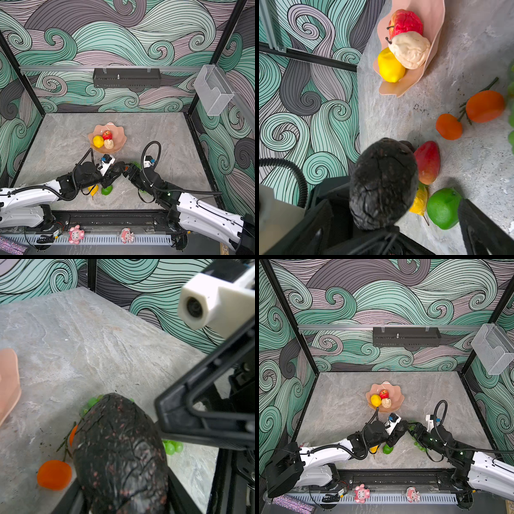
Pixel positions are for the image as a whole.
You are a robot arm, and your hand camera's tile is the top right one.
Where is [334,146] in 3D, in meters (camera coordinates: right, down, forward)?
(-0.263, 0.089, 0.745)

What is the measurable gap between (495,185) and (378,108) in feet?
1.400

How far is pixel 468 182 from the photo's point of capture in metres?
0.219

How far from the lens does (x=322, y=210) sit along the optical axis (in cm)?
8.8

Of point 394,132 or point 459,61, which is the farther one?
point 394,132

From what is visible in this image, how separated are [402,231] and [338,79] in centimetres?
75.8

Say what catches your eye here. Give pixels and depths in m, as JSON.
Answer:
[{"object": "yellow pear", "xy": [419, 202], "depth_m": 0.269}]

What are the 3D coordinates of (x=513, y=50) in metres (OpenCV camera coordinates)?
(0.159, -0.090, 0.170)

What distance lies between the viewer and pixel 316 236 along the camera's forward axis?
0.084 m

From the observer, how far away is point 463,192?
0.743 ft

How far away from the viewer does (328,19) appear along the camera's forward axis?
608 mm

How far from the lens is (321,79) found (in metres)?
0.793

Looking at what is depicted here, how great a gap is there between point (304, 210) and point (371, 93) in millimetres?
509

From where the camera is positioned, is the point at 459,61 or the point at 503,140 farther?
the point at 459,61

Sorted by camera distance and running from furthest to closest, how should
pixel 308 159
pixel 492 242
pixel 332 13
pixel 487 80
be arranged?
pixel 308 159 > pixel 332 13 > pixel 487 80 > pixel 492 242

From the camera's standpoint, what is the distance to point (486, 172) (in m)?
0.195

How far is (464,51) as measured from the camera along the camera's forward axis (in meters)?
0.229

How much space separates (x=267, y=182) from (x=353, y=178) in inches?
27.54
